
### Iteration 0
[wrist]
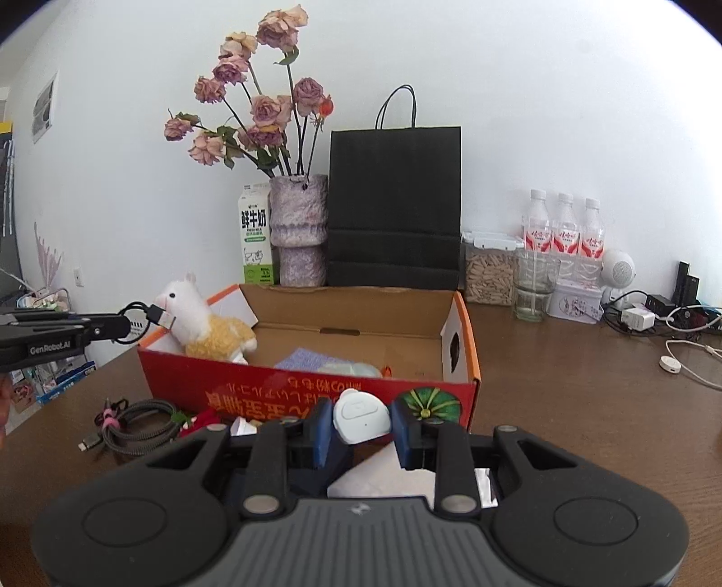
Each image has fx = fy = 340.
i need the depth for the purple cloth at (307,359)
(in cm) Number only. 41.0
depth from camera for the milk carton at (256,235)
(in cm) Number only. 70.6

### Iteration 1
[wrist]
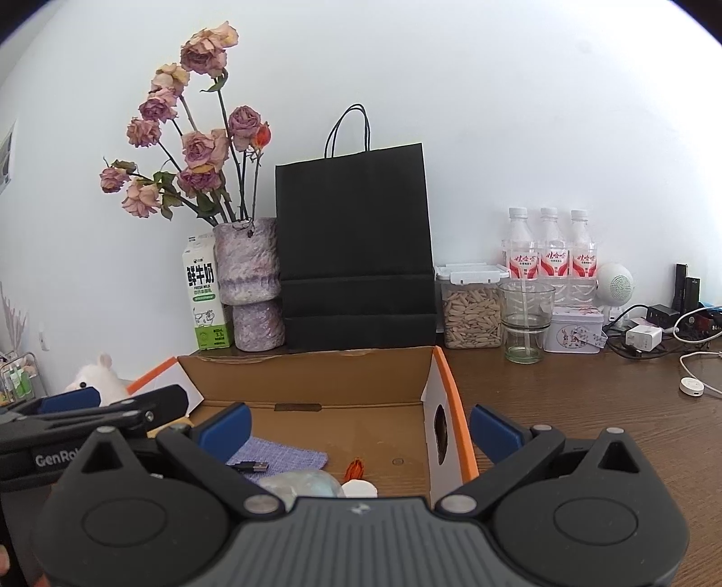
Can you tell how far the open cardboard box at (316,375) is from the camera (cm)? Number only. 37.6
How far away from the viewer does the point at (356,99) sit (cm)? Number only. 53.6
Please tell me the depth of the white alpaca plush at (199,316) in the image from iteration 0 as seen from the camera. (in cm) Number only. 33.0
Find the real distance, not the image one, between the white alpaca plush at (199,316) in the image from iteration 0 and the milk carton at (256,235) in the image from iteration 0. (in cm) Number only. 42.7
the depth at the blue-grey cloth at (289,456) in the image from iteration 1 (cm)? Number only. 29.2
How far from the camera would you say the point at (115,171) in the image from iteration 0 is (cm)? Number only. 88.5
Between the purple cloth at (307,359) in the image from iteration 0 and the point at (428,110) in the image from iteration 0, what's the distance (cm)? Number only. 55.9
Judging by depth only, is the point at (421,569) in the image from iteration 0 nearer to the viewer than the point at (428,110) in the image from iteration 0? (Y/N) Y
